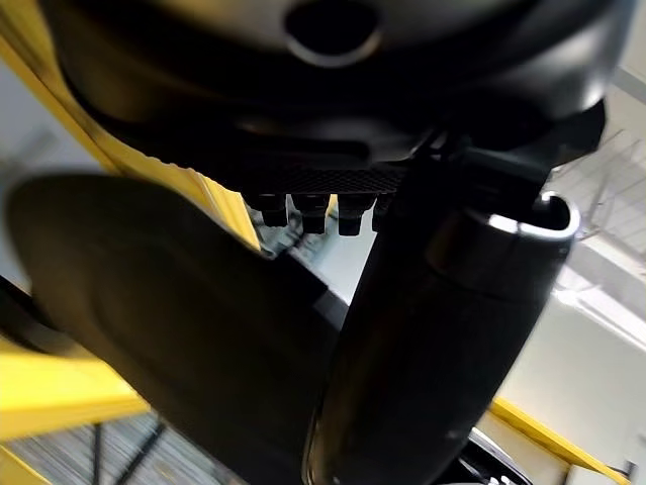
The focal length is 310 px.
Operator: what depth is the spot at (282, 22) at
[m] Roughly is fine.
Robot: Depth: 0.05m.
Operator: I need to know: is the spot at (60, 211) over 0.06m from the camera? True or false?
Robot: True
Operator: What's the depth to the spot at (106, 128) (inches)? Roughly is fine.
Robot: The depth is 3in.
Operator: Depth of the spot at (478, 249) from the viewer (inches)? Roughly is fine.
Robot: 2in or so.
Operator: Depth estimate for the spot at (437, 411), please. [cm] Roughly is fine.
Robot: I'd say 7cm.
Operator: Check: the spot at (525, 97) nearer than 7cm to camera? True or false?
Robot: True
